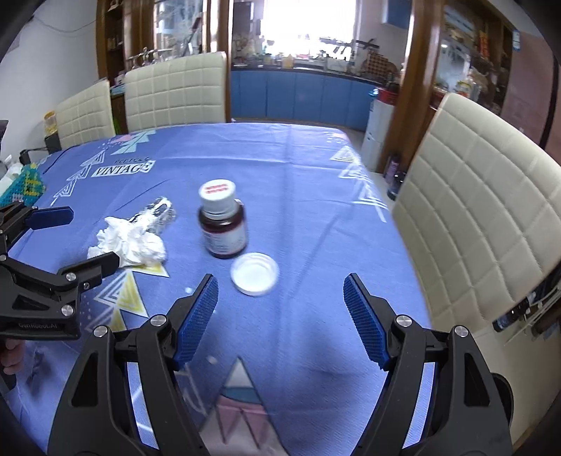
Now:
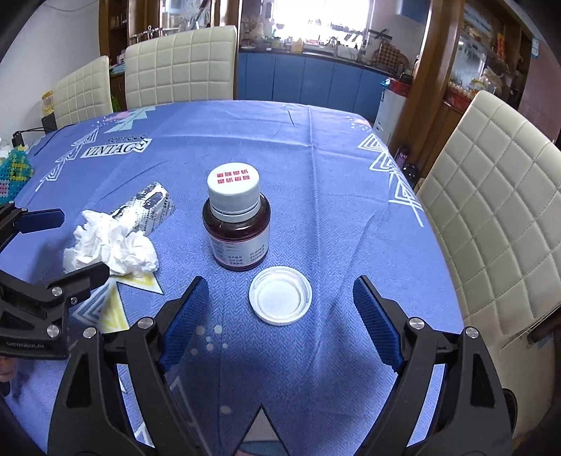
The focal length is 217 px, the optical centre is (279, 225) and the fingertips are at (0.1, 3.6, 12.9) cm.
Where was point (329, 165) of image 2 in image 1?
[303, 177]
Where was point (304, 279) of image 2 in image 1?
[274, 263]
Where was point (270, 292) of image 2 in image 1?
[247, 271]
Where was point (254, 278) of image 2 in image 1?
[235, 262]
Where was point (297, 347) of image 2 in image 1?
[268, 312]
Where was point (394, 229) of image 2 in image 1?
[357, 225]
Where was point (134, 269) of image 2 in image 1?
[148, 258]
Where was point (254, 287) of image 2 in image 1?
[235, 268]
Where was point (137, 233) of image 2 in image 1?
[150, 233]
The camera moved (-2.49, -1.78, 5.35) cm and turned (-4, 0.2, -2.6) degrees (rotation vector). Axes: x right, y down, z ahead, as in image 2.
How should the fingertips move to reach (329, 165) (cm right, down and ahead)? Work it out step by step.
Match in image 1: (303, 177)
Lens distortion: too large to triangulate
Estimated depth ≈ 26.1 cm
Right of the camera ≈ 6.3 cm
Down from the camera ≈ -7.5 cm
Offset = (right, down, depth) − fingertips = (6.3, -7.5, 26.1) − (0.1, 3.6, 12.9) = (6.2, -11.1, 13.2) cm
Between the fingers? no
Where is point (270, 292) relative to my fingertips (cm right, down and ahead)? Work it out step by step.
Match in image 1: (247, 271)
Lens distortion: small
With the camera's turn undone = (247, 271) rotated by (4, -0.2, 2.6) degrees = (245, 254)
Shift in y = 254 − 292 = -38 px
Pixels from centre = 254 − 225 = 29 px
Depth = (focal length × move down − pixels from centre × move ahead) ÷ shift = (217 × (-1.78) − 29 × 5.35) ÷ (-38) = (-386.26 − 155.15) ÷ (-38) = -541.41 ÷ (-38) = 14.2 cm
Right of the camera = (x − centre x) × depth ÷ focal length = (270 − 279) × 14.2 ÷ 217 = -0.6 cm
Down from the camera = (y − centre y) × depth ÷ focal length = (292 − 225) × 14.2 ÷ 217 = 4.4 cm
Offset = (right, down, depth) − fingertips = (-0.6, 4.4, 14.2) − (0.1, 3.6, 12.9) = (-0.7, 0.8, 1.3) cm
Between the fingers? maybe
